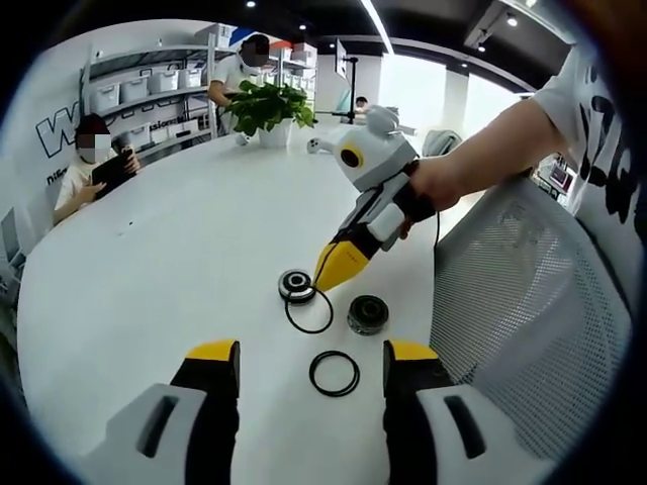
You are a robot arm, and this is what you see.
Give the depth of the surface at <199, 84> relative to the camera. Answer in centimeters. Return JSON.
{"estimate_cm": 147.7}
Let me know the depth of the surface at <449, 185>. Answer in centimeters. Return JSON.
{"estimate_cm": 20.0}
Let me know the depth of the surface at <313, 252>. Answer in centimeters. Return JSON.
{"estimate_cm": 30.2}
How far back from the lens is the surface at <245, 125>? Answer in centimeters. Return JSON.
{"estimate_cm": 69.3}
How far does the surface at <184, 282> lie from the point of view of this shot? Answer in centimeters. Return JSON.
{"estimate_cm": 23.9}
